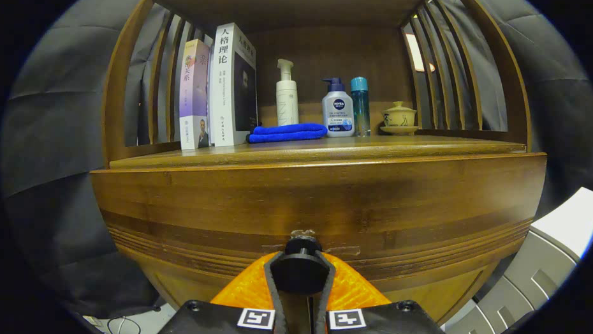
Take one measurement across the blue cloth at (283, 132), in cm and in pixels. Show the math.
Real span ≈ 13.4 cm
Edges: (249, 135), (327, 130)
Apparent span = √((327 - 249)² + (135 - 130)²) = 78 px
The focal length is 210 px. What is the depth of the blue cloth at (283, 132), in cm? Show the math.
Distance = focal length · real span / apparent span = 210 · 13.4 / 78 = 36.1 cm
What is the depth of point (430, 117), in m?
0.40
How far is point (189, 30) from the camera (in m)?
0.32
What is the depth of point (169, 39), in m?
0.26
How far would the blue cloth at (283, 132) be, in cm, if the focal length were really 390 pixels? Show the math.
Distance = focal length · real span / apparent span = 390 · 13.4 / 78 = 67.0 cm
